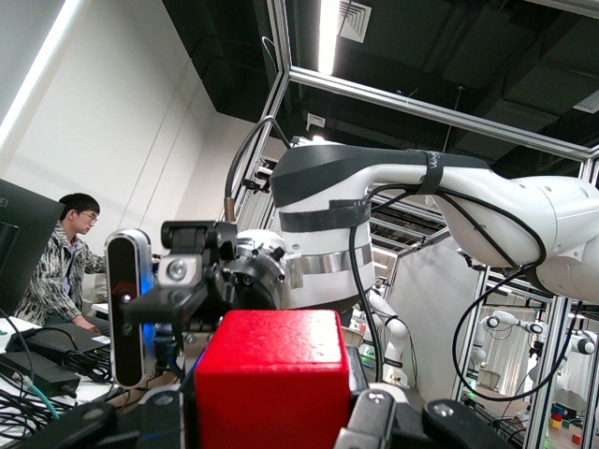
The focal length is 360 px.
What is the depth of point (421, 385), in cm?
216.4
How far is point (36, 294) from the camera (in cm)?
183.4
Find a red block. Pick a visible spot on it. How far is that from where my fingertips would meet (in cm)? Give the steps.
Where the fingertips would meet: pixel (279, 365), depth ≈ 16.4 cm
Red block: pixel (271, 376), depth ≈ 10.9 cm
Ahead = object depth − fingertip depth = 10.9 − 16.4 = -5.5 cm
Right of the fingertips ≈ 0.1 cm
Down from the fingertips ≈ -1.8 cm
Distance = √(ahead² + right² + down²) = √((-5.5)² + 0.1² + (-1.8)²) = 5.8 cm
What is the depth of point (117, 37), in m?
2.959
